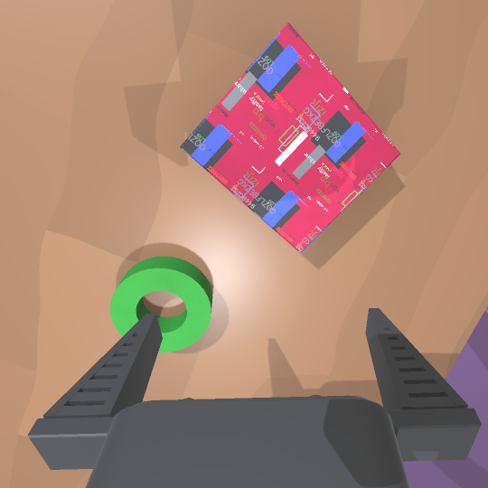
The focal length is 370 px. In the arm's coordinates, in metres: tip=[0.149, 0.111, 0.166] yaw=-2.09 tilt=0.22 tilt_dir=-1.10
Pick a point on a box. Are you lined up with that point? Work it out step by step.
Box: at (291, 141)
Where the gripper would land: (251, 236)
Gap right in the picture ≈ 0.023 m
Gap up in the picture ≈ 0.065 m
Picture right, in the arm's axes = (cos(yaw), sin(yaw)) = (cos(-2.09), sin(-2.09)) = (-0.496, -0.868)
Picture up, in the arm's axes = (-sin(yaw), cos(yaw)) = (0.868, -0.496)
Move = gap right · picture right + gap up · picture up = 0.023 · (-0.496, -0.868) + 0.065 · (0.868, -0.496) = (0.045, -0.052) m
New position = tip + move = (0.149, 0.111) + (0.045, -0.052) = (0.194, 0.059) m
Length of the move = √(0.045² + (-0.052)²) = 0.069 m
Lined up (within 0.02 m)? 0.069 ≥ 0.02, so no
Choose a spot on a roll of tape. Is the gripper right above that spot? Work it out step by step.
Roll of tape: at (172, 280)
Where the gripper would land: (251, 236)
Gap right in the picture ≈ -0.052 m
Gap up in the picture ≈ -0.019 m
Picture right, in the arm's axes = (cos(yaw), sin(yaw)) = (cos(-2.09), sin(-2.09)) = (-0.496, -0.868)
Picture up, in the arm's axes = (-sin(yaw), cos(yaw)) = (0.868, -0.496)
Move = gap right · picture right + gap up · picture up = -0.052 · (-0.496, -0.868) + (-0.019) · (0.868, -0.496) = (0.009, 0.055) m
New position = tip + move = (0.149, 0.111) + (0.009, 0.055) = (0.158, 0.166) m
Length of the move = √(0.009² + 0.055²) = 0.056 m
Lined up (within 0.02 m)? 0.056 ≥ 0.02, so no
